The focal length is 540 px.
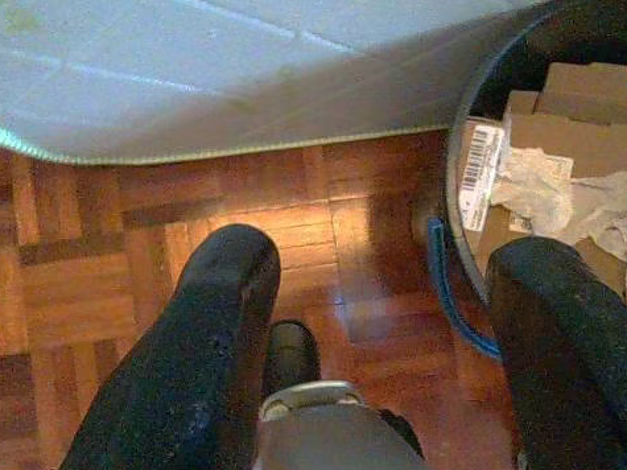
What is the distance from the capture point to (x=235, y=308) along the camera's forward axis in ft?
0.24

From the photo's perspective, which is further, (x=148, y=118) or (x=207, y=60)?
(x=148, y=118)

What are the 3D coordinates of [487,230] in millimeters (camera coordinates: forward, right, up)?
(505, 167, 4)

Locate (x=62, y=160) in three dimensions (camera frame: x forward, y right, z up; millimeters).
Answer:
(577, -264, 79)

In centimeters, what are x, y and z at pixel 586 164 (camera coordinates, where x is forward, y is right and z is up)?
(49.6, 26.2, 6.8)

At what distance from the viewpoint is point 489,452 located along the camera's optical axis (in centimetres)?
62.4

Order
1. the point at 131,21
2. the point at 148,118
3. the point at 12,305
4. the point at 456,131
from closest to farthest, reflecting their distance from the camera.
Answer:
the point at 131,21, the point at 456,131, the point at 148,118, the point at 12,305

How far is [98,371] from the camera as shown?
62.8cm

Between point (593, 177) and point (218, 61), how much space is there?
363 millimetres

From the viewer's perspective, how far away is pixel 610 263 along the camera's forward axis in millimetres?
466

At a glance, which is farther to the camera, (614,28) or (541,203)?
(541,203)

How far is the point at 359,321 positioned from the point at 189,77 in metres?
0.36

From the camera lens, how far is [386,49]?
0.39m

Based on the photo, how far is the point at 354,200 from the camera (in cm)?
64.1

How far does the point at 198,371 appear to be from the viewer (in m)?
0.06

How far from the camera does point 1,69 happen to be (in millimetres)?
336

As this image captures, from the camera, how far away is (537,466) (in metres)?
0.08

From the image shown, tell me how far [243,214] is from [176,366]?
0.58 metres

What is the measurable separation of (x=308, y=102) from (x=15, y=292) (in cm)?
41.4

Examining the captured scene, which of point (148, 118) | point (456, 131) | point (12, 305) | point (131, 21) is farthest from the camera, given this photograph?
point (12, 305)

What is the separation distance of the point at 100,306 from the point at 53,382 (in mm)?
100

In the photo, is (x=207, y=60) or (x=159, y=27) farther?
(x=207, y=60)

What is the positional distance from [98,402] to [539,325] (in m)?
0.06
